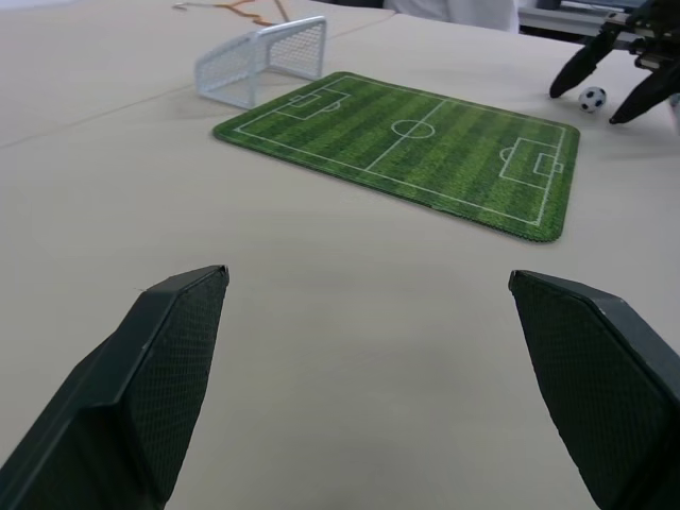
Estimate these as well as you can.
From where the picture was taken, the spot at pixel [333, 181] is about 26 centimeters away.
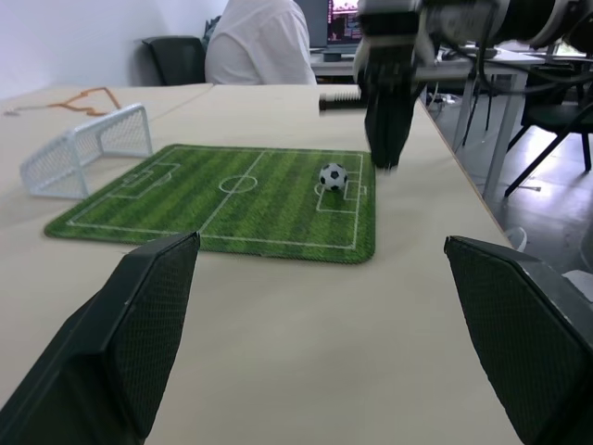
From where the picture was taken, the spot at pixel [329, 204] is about 28 centimeters away.
